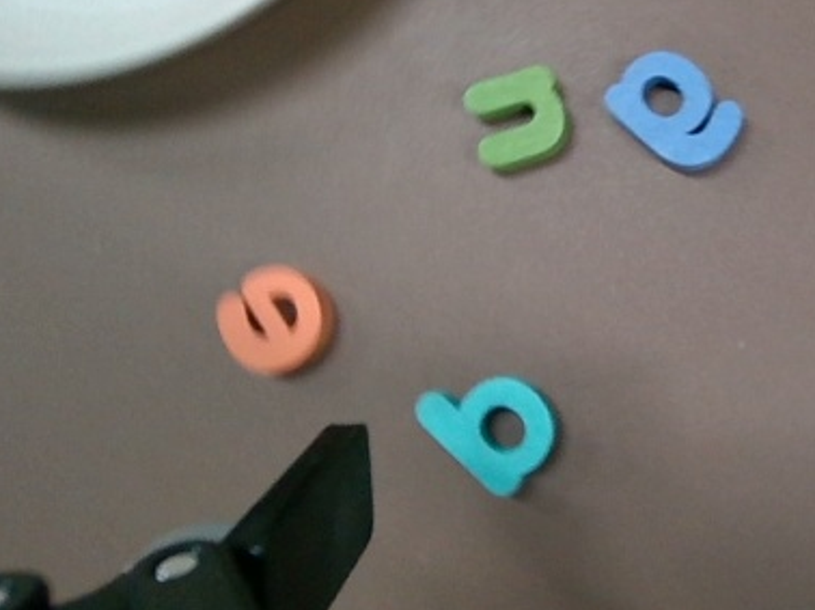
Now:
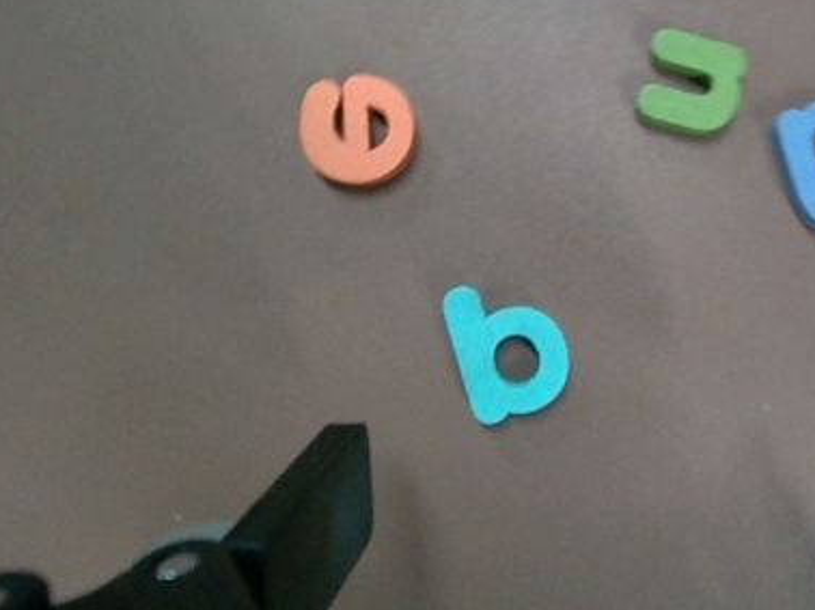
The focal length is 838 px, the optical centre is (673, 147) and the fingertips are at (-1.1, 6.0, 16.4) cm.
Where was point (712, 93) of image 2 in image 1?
[538, 115]
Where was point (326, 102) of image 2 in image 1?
[236, 312]
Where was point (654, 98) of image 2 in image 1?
[492, 148]
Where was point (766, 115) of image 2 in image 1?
[597, 103]
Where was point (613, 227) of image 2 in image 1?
[524, 273]
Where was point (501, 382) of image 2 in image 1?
[500, 454]
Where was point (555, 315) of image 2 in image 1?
[514, 373]
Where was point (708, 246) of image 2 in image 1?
[613, 241]
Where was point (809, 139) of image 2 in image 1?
[640, 101]
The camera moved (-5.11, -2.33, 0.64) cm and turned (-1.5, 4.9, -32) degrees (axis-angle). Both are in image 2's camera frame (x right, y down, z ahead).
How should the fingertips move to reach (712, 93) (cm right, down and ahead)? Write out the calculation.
Match in image 1: (538, 115)
Lens distortion: small
With the camera's turn undone = (538, 115) rotated by (1.5, -4.9, 32) degrees = (511, 6)
Disparity in x = 511 - 712 = -201 px
Pixels from centre = 511 - 673 = -162 px
Depth = (focal length × move right - pixels from centre × move ahead) / disparity = (838 × (-5.11) - (-162) × 0.64) / (-201) = (-4282.18 - (-103.68)) / (-201) = -4178.5 / (-201) = 20.8 cm
Right of the camera = (x - centre x) × depth / focal length = (712 - 673) × 20.8 / 838 = 1.0 cm
Down from the camera = (y - centre y) × depth / focal length = (93 - 147) × 20.8 / 838 = -1.3 cm
From the fingertips = (right, down, depth) - fingertips = (1.0, -1.3, 20.8) - (-1.1, 6.0, 16.4) = (2.1, -7.3, 4.4) cm
If I closed now, would that point be between the fingertips? no
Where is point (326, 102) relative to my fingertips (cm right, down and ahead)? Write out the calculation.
Match in image 1: (236, 312)
Lens distortion: small
With the camera's turn undone = (236, 312) rotated by (1.5, -4.9, 32) degrees = (127, 9)
Disparity in x = 127 - 326 = -199 px
Pixels from centre = 127 - 673 = -546 px
Depth = (focal length × move right - pixels from centre × move ahead) / disparity = (838 × (-5.11) - (-546) × 0.64) / (-199) = (-4282.18 - (-349.44)) / (-199) = -3932.74 / (-199) = 19.8 cm
Right of the camera = (x - centre x) × depth / focal length = (326 - 673) × 19.8 / 838 = -8.2 cm
Down from the camera = (y - centre y) × depth / focal length = (102 - 147) × 19.8 / 838 = -1.1 cm
From the fingertips = (right, down, depth) - fingertips = (-8.2, -1.1, 19.8) - (-1.1, 6.0, 16.4) = (-7.1, -7.1, 3.4) cm
If I closed now, would that point be between the fingertips? no
